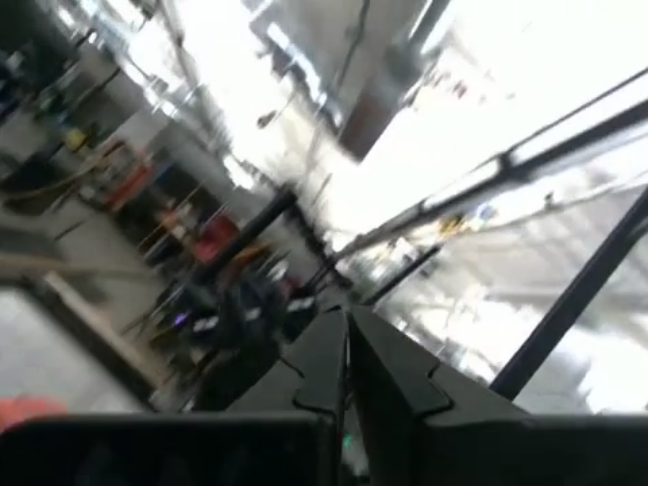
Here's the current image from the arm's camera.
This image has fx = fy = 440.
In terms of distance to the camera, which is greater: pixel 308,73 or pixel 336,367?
pixel 308,73
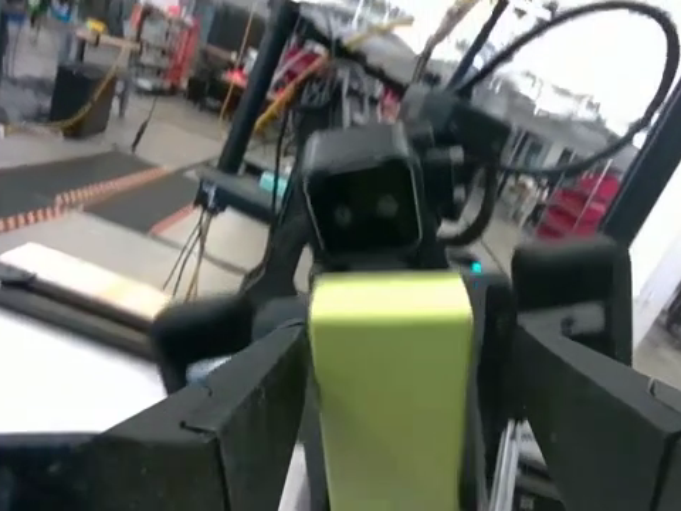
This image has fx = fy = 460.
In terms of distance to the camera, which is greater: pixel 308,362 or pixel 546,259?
pixel 546,259
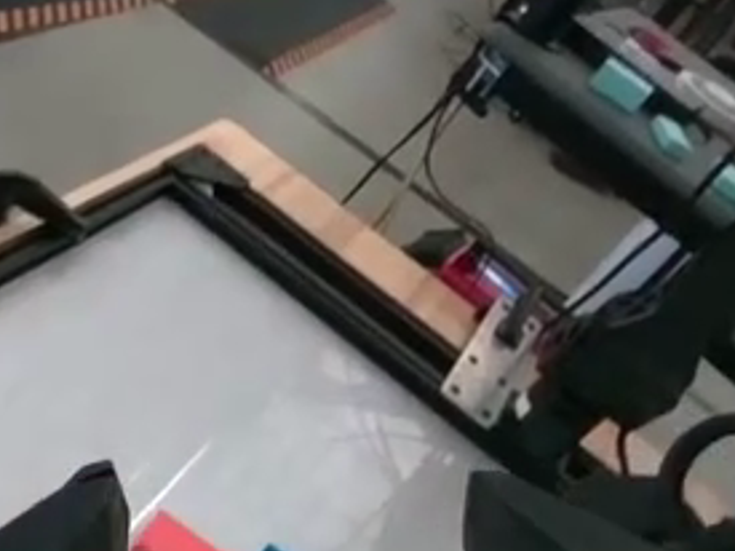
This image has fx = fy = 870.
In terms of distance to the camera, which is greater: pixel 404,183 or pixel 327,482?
pixel 404,183
